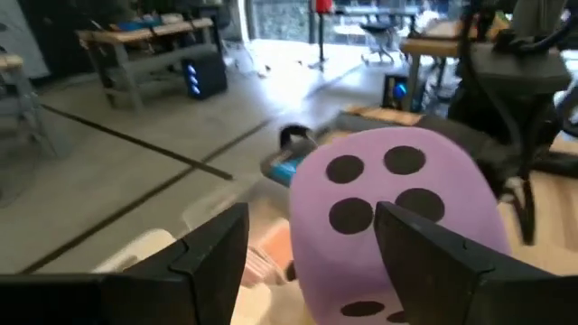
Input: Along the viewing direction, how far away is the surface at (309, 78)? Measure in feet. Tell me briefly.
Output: Approximately 11.9 feet.
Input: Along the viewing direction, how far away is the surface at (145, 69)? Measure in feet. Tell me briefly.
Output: Approximately 9.1 feet.
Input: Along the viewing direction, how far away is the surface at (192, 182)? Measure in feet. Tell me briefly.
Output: Approximately 6.5 feet.
